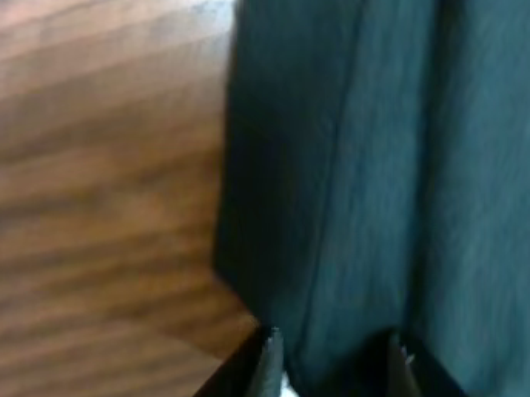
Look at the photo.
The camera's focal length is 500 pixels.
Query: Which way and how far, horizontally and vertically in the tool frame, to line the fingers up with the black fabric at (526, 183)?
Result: right by 38 mm / up by 27 mm
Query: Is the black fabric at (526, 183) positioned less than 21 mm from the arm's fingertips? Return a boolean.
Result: false
